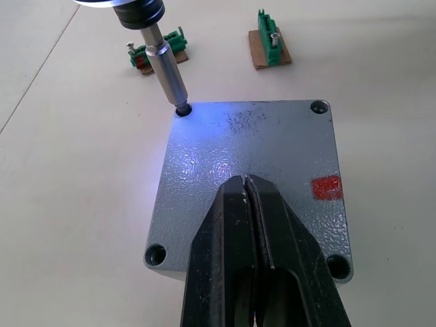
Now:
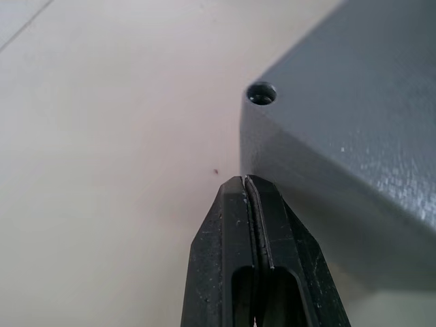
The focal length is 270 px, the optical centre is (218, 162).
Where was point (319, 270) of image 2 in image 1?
on the gripper
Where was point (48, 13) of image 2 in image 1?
[4, 133]
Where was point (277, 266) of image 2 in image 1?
on the gripper
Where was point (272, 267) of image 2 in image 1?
on the gripper
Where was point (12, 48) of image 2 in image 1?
out of view
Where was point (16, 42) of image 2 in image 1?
out of view
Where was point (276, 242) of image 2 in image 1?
on the gripper
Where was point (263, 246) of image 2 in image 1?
on the gripper
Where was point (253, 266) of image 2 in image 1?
on the gripper
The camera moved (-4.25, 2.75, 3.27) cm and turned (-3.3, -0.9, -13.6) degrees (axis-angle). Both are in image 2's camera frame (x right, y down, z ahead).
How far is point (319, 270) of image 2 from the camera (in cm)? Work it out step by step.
In image 1: it moves with the camera, so can't triangulate
Depth by eye: about 5.8 cm
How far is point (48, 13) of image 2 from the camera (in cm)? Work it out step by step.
In image 1: (4, 133)
Lens distortion: too large to triangulate
Depth by eye: about 18.8 cm
